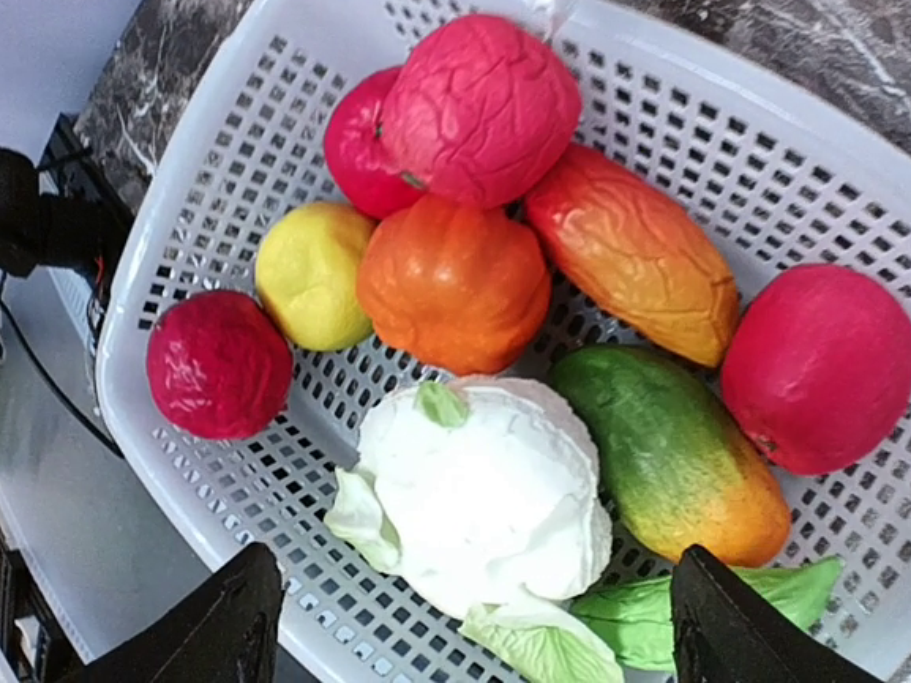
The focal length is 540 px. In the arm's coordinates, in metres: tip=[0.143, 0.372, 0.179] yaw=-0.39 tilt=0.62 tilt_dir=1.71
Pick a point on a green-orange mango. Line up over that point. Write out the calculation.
Green-orange mango: pixel (671, 455)
Where the gripper would land: (559, 485)
Gap right in the image ≈ 0.037 m
Gap up in the image ≈ 0.005 m
Image right, in the arm's axes = (cos(yaw), sin(yaw)) = (cos(-0.39), sin(-0.39)) = (0.925, -0.380)
Image up, in the arm's axes = (-sin(yaw), cos(yaw)) = (0.380, 0.925)
Move = gap right * image right + gap up * image up = 0.037 * (0.925, -0.380) + 0.005 * (0.380, 0.925) = (0.036, -0.009) m
Goal = tip + move = (0.143, 0.372) + (0.036, -0.009) = (0.179, 0.363) m
Length of the move = sqrt(0.036^2 + (-0.009)^2) = 0.037 m
Lined up to begin with (within 0.02 m)? 0.037 >= 0.02, so no
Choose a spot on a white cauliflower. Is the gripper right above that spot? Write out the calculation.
White cauliflower: pixel (490, 502)
Where the gripper would land: (559, 485)
Gap right in the image ≈ -0.022 m
Gap up in the image ≈ -0.007 m
Image right, in the arm's axes = (cos(yaw), sin(yaw)) = (cos(-0.39), sin(-0.39)) = (0.925, -0.380)
Image up, in the arm's axes = (-sin(yaw), cos(yaw)) = (0.380, 0.925)
Move = gap right * image right + gap up * image up = -0.022 * (0.925, -0.380) + (-0.007) * (0.380, 0.925) = (-0.023, 0.002) m
Goal = tip + move = (0.143, 0.372) + (-0.023, 0.002) = (0.120, 0.374) m
Length of the move = sqrt((-0.023)^2 + 0.002^2) = 0.023 m
Lined up (within 0.02 m)? 0.023 >= 0.02, so no
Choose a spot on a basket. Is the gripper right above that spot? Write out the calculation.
Basket: pixel (221, 131)
Where the gripper would land: (559, 485)
Gap right in the image ≈ -0.152 m
Gap up in the image ≈ 0.143 m
Image right, in the arm's axes = (cos(yaw), sin(yaw)) = (cos(-0.39), sin(-0.39)) = (0.925, -0.380)
Image up, in the arm's axes = (-sin(yaw), cos(yaw)) = (0.380, 0.925)
Move = gap right * image right + gap up * image up = -0.152 * (0.925, -0.380) + 0.143 * (0.380, 0.925) = (-0.086, 0.190) m
Goal = tip + move = (0.143, 0.372) + (-0.086, 0.190) = (0.057, 0.562) m
Length of the move = sqrt((-0.086)^2 + 0.190^2) = 0.209 m
Lined up (within 0.02 m)? 0.209 >= 0.02, so no
